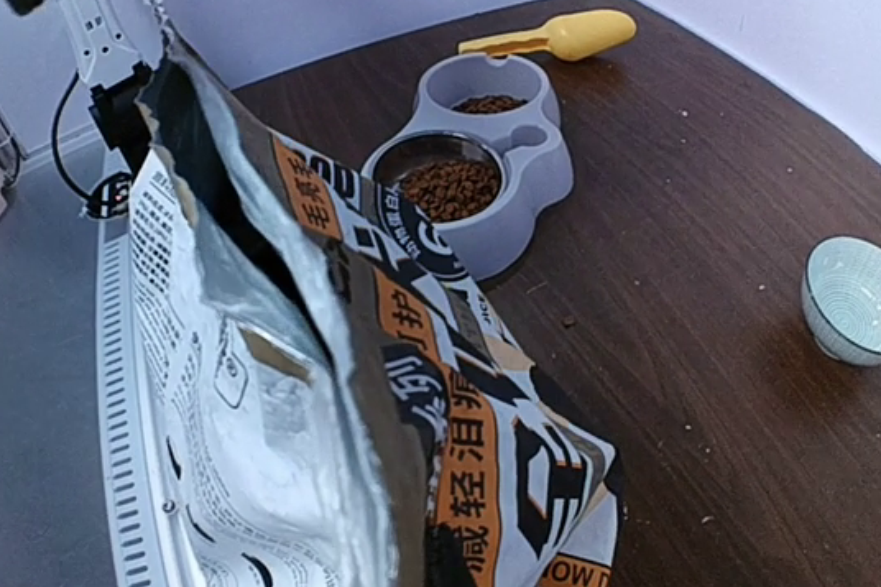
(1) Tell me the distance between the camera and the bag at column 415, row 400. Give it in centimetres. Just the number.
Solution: 10.3
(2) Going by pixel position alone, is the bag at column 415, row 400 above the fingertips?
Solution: yes
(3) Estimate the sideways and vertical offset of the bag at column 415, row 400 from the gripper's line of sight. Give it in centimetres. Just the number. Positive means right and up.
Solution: 0.0, 1.9
